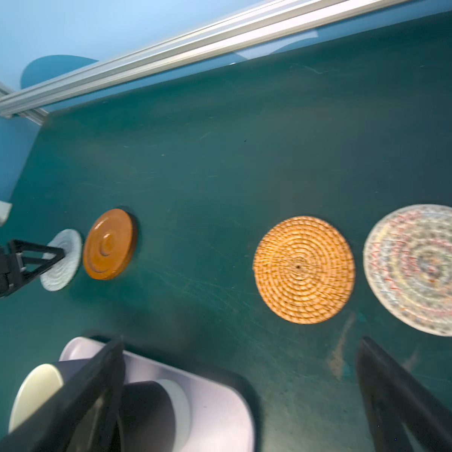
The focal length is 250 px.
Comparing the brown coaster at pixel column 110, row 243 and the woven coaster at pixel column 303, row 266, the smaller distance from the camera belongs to the woven coaster.
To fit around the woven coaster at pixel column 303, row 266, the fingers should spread 10.6 cm.
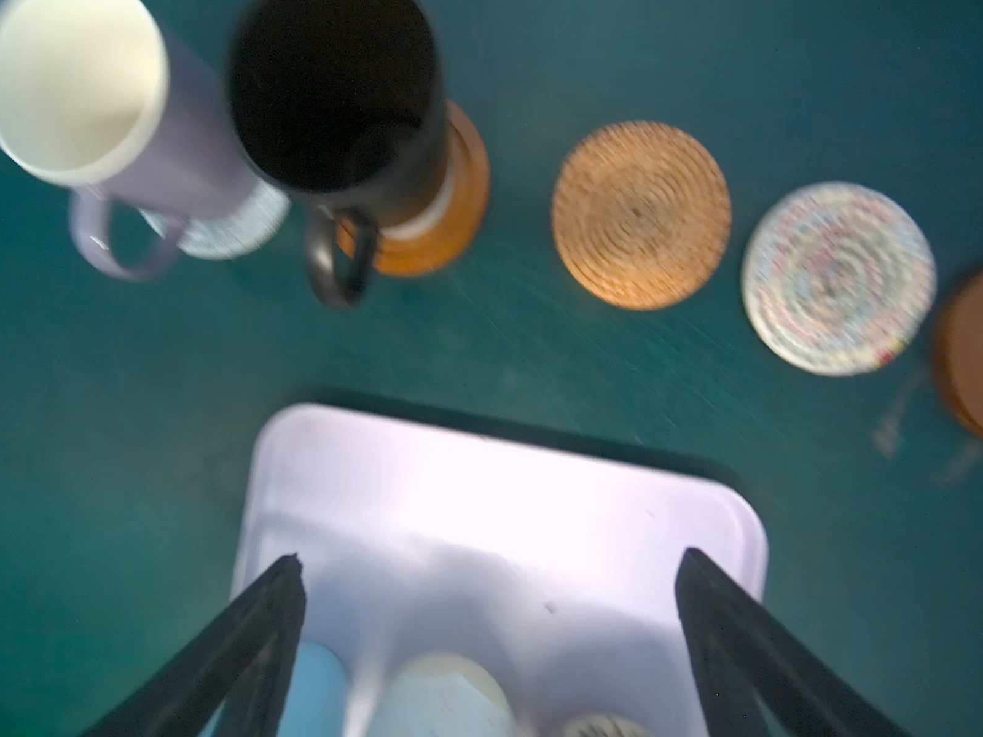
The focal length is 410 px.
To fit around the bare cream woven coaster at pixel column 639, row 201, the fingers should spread 10.9 cm.
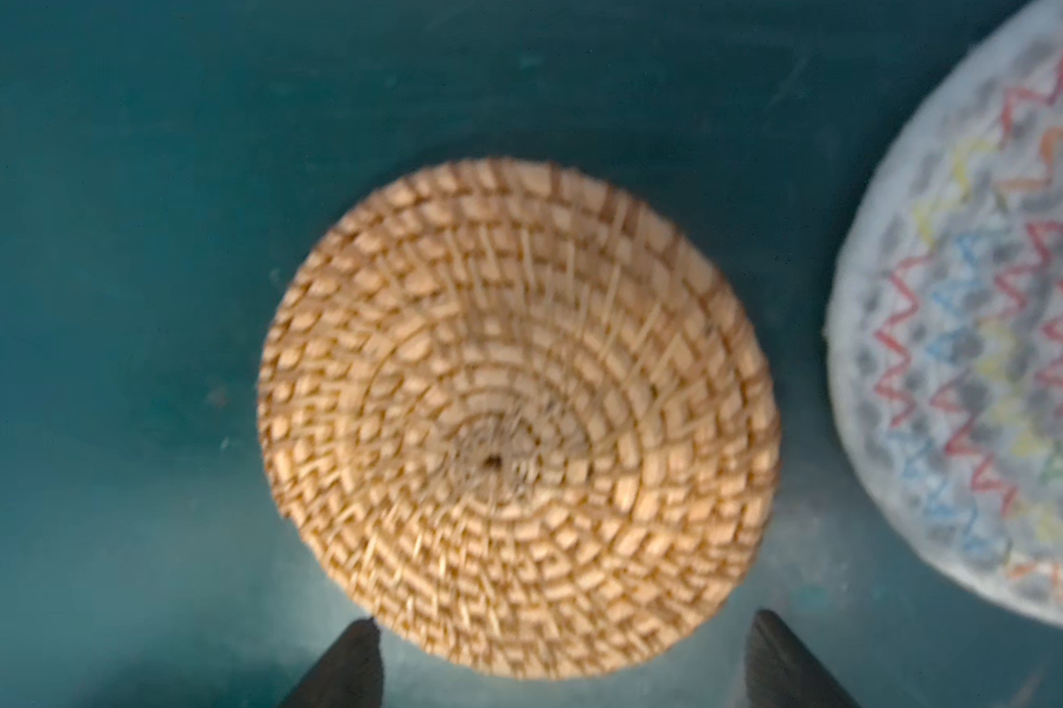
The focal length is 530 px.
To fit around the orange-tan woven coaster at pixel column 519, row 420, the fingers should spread 10.4 cm.
